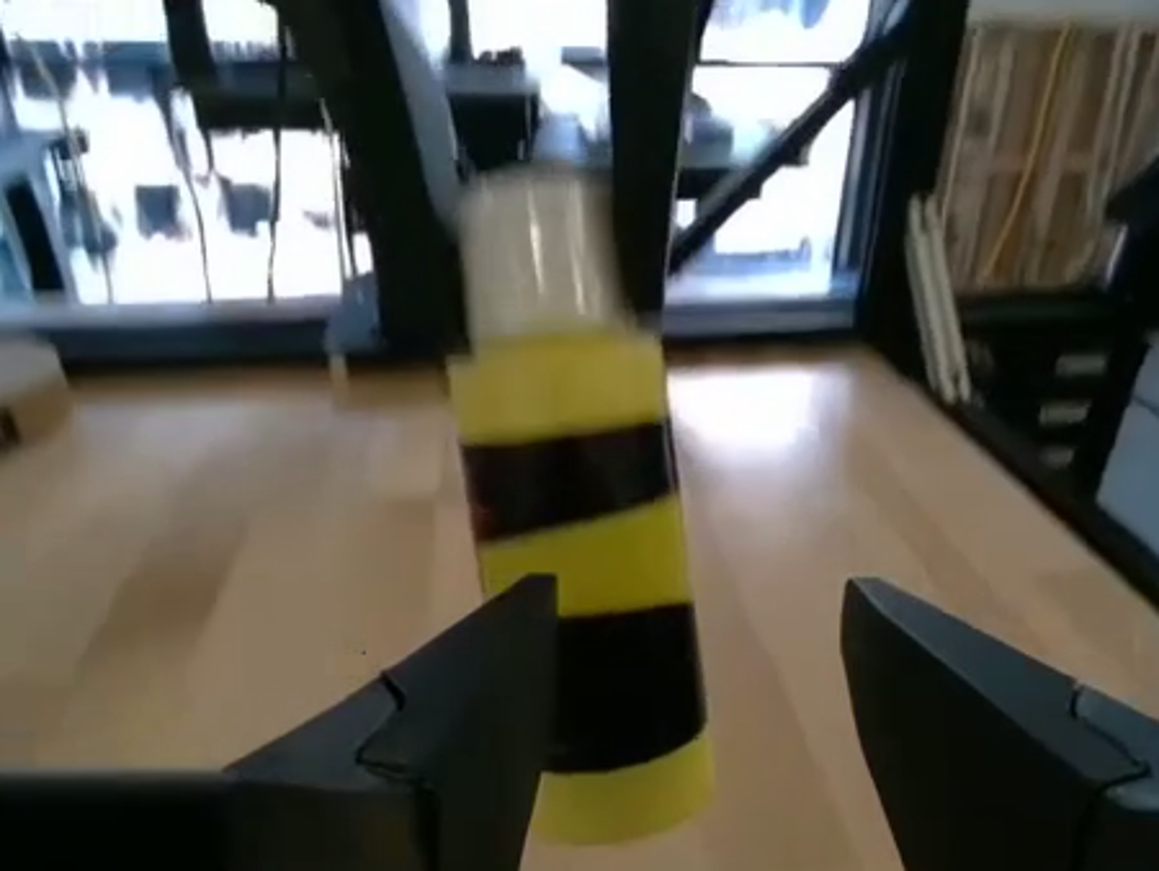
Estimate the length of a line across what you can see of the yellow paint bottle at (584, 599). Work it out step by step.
Actual size ~ 9.8 cm
Edge pixels: (531, 171), (615, 841)
Apparent size = sqrt((615 - 531)**2 + (841 - 171)**2) = 675 px
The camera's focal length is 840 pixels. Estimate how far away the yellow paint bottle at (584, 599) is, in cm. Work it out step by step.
Depth = focal length * actual size / apparent size = 840 * 9.8 / 675 = 12.2 cm
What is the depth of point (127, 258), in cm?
221.4
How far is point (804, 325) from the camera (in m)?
0.66
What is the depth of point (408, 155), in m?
0.12
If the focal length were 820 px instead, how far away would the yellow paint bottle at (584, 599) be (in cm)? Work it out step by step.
Depth = focal length * actual size / apparent size = 820 * 9.8 / 675 = 11.9 cm
